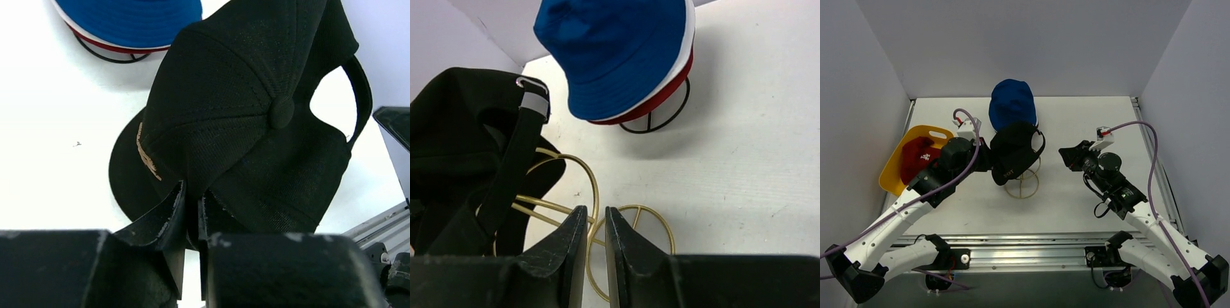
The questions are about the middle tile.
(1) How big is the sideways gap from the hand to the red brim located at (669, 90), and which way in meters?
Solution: Right by 0.10 m
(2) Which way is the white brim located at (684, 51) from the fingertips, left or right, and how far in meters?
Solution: Right by 0.12 m
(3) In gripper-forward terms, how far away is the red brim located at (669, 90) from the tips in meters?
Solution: Roughly 0.23 m
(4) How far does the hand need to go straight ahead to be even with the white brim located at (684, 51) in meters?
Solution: Roughly 0.28 m
